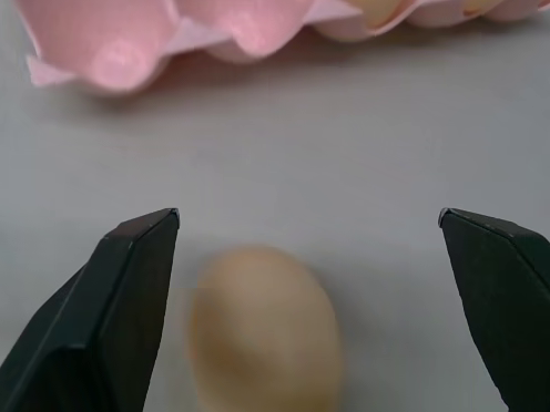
**Question:** From the camera, how far is the loose egg at pixel x=263, y=343?
**Answer:** 9.7 cm

**Question:** the depth at the surface at x=268, y=50?
**Answer:** 14.3 cm

**Question:** Which is farther from the spot the photo was taken from, the surface at x=267, y=361 or the egg carton at pixel x=125, y=38?
**Answer:** The egg carton at pixel x=125, y=38

**Question:** Please report the distance between the lens and the surface at x=225, y=33.
**Answer:** 12.9 cm

**Question:** depth from camera for the surface at x=313, y=384
**Answer:** 9.8 cm

